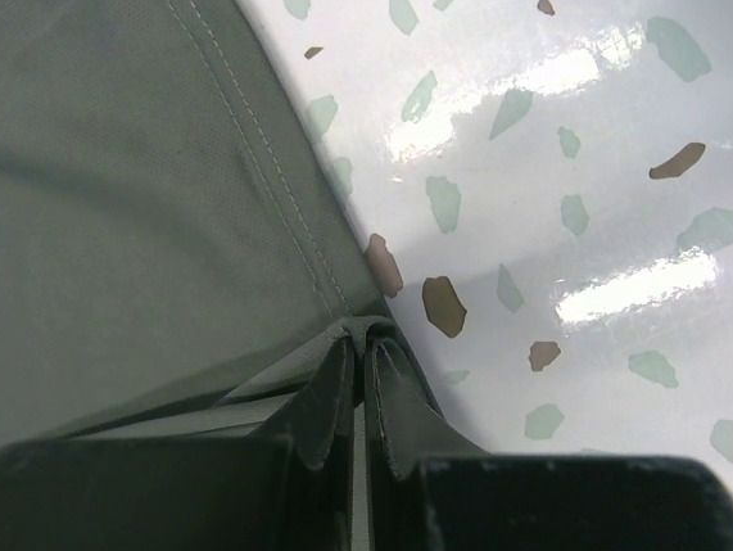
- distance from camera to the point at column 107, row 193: 0.18 m.
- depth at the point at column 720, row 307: 0.14 m.
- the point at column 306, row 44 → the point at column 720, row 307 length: 0.14 m.
